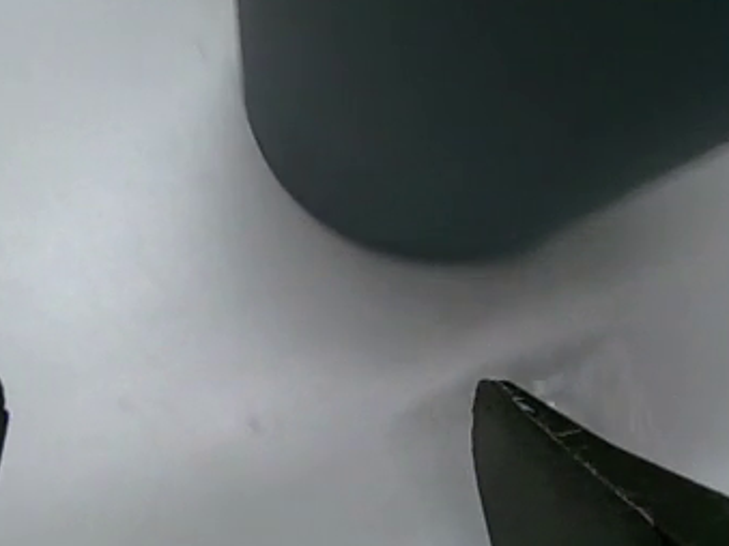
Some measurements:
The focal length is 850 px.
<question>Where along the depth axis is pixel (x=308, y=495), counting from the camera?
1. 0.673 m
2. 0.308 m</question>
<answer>2</answer>
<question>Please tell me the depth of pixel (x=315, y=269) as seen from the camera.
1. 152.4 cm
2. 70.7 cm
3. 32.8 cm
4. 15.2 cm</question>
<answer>3</answer>
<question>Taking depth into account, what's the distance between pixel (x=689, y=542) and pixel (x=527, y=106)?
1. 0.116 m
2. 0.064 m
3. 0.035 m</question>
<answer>1</answer>
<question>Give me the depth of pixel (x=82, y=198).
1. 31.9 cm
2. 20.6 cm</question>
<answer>1</answer>
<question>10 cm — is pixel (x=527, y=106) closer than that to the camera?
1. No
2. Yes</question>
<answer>1</answer>
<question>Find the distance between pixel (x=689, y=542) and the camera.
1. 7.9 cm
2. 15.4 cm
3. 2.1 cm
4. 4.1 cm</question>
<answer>1</answer>
